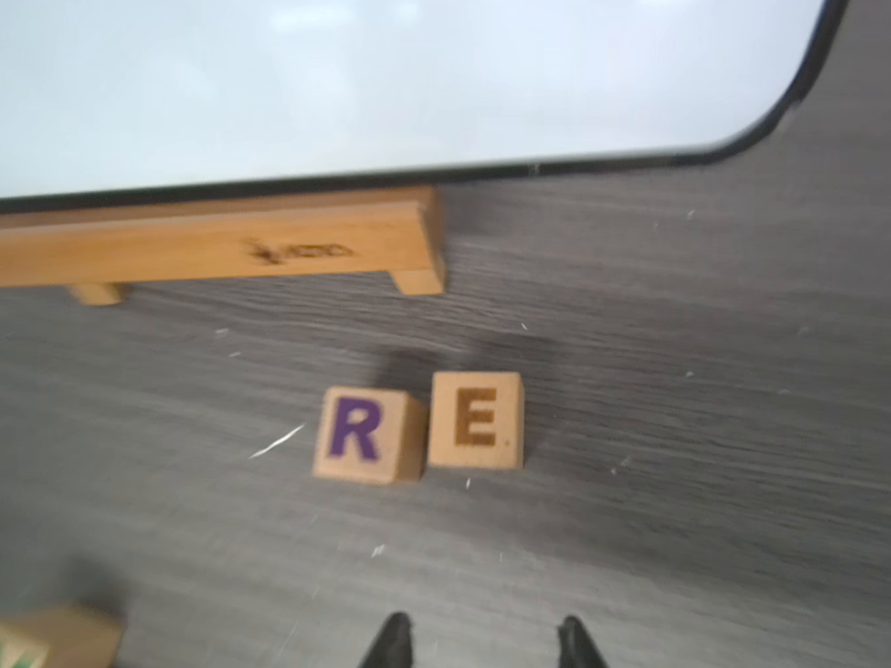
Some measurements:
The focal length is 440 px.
> Does the wooden stand at pixel column 89, row 251 appear on the left or right relative to the tool tip?
[A] left
[B] right
A
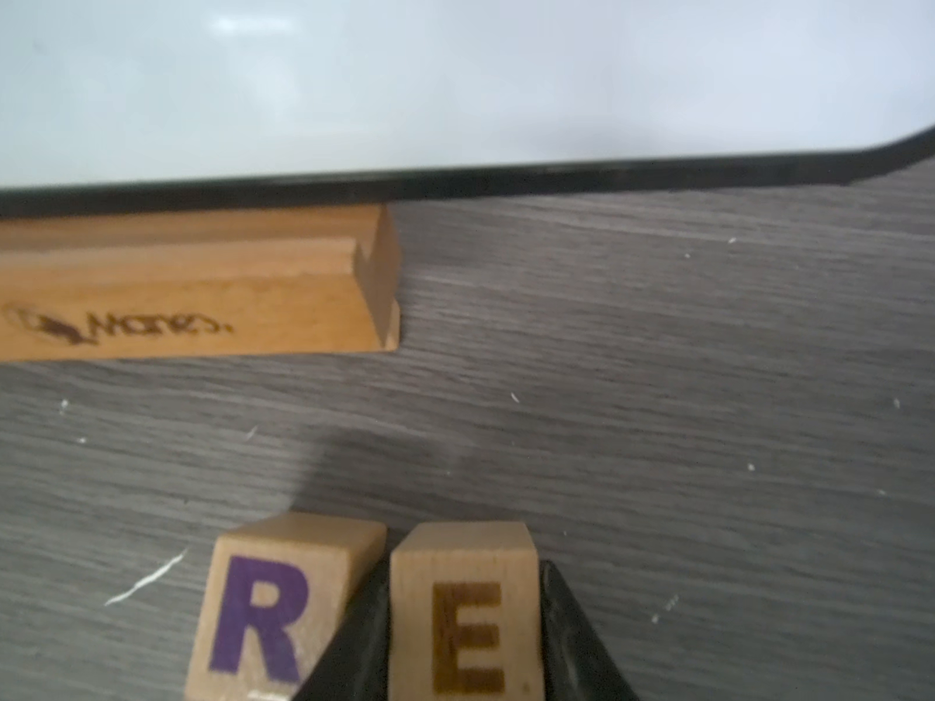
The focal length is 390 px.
> Does the wooden stand at pixel column 240, row 281 appear on the left or right relative to the tool tip?
[A] left
[B] right
A
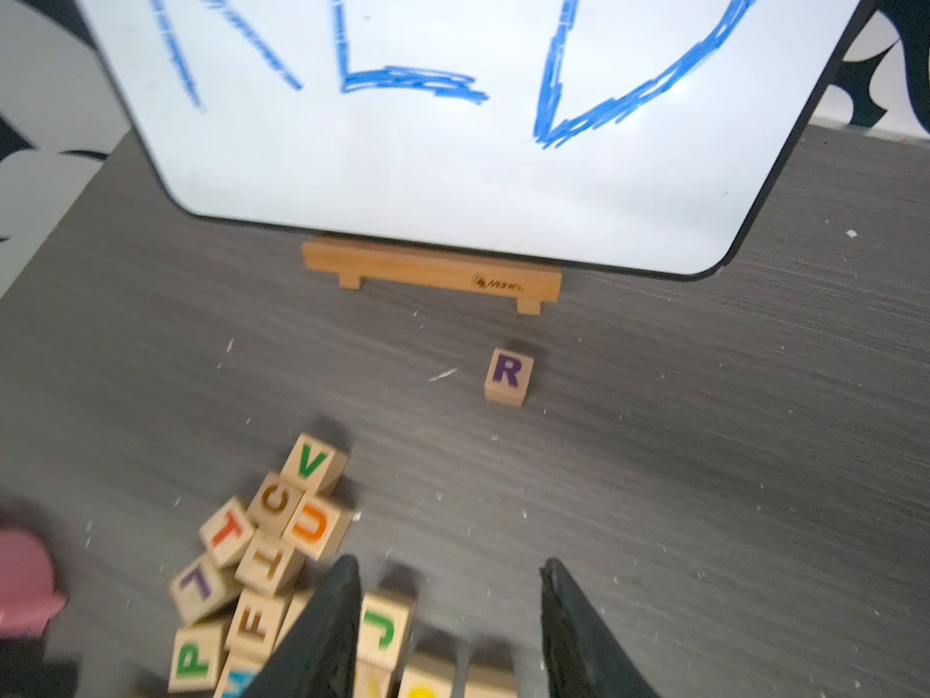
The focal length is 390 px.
> Does the wooden stand at pixel column 526, row 282 appear on the left or right relative to the tool tip?
[A] right
[B] left
A
